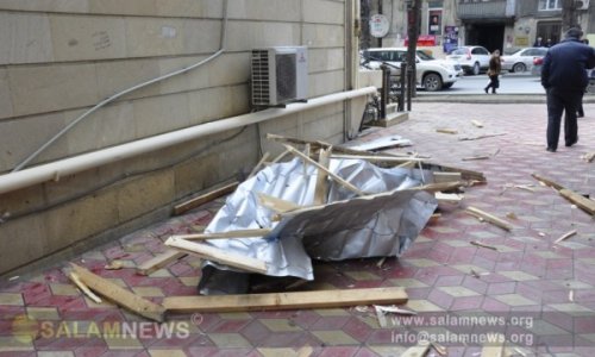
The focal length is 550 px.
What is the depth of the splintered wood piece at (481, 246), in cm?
438.3
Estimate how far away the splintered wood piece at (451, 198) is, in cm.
535.2
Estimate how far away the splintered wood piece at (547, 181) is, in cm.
612.5
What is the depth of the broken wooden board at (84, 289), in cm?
357.6
